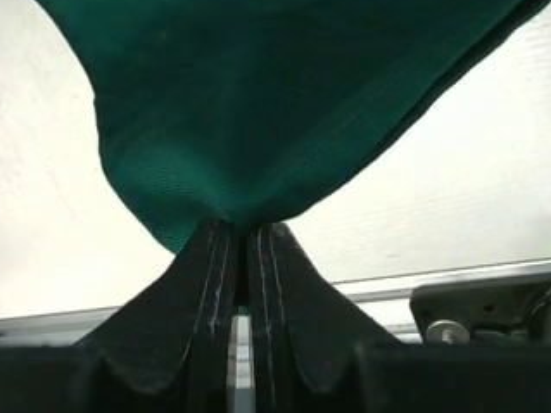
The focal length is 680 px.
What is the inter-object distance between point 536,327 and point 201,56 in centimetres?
25.7

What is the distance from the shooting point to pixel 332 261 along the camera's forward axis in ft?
1.538

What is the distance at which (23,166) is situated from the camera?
1.691 feet

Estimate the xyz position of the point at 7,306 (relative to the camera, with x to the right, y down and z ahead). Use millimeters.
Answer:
(-243, 90, 617)

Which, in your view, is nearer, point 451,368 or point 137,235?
point 451,368

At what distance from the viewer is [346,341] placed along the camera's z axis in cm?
8.1

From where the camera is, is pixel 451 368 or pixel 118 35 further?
pixel 118 35

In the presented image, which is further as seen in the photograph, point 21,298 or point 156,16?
point 21,298

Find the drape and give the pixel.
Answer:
(266,37)

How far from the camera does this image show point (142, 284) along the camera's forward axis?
543mm

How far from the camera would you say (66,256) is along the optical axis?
555 mm

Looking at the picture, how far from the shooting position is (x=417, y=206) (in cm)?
42.5

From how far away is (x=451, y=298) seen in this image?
0.442 m

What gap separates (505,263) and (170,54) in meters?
0.251

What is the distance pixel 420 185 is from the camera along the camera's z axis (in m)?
0.415

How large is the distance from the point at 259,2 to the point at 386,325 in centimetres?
27.3

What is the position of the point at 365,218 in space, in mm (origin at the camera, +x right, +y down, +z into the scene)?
(57, 7, 442)

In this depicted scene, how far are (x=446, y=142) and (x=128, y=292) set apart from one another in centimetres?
28.9
